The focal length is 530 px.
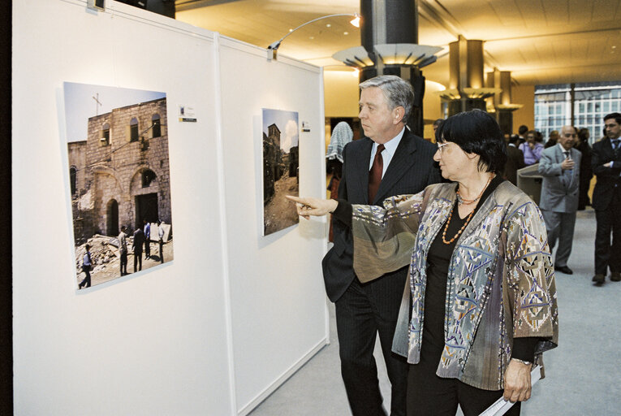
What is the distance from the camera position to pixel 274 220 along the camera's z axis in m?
3.44

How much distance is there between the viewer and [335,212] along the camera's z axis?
7.57 ft

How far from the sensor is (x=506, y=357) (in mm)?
1838

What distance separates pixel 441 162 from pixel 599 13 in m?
12.2

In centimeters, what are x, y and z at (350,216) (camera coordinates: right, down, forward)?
(17, 4, 233)

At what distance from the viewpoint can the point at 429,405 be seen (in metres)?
2.03

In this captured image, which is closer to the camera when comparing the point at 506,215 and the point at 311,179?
the point at 506,215

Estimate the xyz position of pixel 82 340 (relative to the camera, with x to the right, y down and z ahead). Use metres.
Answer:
(-0.91, 0.52, 2.10)

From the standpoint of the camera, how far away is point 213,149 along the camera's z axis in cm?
286

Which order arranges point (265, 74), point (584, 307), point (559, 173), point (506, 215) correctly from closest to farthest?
point (506, 215)
point (265, 74)
point (584, 307)
point (559, 173)

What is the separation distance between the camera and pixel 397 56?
20.1 ft

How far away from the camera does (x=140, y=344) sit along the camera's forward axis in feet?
7.93

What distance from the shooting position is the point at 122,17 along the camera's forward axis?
2229 mm

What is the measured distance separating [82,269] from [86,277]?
0.04 metres

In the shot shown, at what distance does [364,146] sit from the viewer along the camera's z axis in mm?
2662

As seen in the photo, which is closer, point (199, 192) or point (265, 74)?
point (199, 192)

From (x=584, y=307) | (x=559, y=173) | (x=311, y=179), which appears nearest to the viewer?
(x=311, y=179)

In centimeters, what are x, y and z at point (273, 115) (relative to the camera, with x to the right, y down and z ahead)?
(-23, -58, 336)

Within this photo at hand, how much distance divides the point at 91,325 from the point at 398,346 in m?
1.25

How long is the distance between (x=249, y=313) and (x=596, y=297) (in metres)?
4.12

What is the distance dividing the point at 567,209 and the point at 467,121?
526 cm

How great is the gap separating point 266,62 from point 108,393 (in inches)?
82.7

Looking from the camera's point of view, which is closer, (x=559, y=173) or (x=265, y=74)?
(x=265, y=74)
